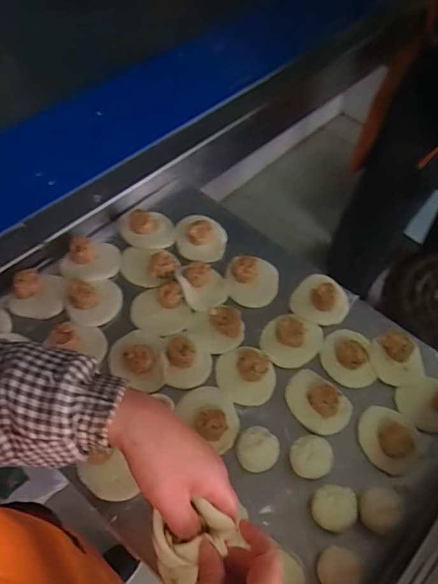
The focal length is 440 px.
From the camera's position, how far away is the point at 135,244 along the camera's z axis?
0.750 m

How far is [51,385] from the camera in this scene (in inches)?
11.50

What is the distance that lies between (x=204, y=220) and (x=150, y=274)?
0.134m

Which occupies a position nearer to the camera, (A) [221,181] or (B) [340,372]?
(B) [340,372]

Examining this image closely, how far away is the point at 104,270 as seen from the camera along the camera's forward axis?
2.348 feet

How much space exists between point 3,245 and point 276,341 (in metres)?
0.442

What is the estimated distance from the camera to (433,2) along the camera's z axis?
928mm

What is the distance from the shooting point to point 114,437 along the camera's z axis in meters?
0.291

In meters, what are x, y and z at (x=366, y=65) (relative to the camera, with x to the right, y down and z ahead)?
(0.382, -0.578, 1.211)

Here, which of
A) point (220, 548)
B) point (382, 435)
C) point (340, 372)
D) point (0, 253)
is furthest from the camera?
point (0, 253)

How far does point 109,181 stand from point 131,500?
52.7 cm

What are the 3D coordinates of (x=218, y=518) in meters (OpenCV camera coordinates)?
(0.000, 0.168, 0.311)

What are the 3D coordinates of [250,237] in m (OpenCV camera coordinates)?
(0.056, -0.092, 0.791)

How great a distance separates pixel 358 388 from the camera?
62.6cm

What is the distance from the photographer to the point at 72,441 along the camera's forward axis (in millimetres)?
288

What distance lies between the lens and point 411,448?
21.73 inches

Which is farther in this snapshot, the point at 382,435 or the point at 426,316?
the point at 426,316

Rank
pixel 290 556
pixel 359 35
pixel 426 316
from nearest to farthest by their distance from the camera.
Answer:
pixel 290 556 → pixel 426 316 → pixel 359 35

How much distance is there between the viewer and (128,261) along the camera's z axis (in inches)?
28.92

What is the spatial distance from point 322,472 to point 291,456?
0.139 ft

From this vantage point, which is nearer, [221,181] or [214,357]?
[214,357]

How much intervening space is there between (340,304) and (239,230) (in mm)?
231

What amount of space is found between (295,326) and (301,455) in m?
0.189
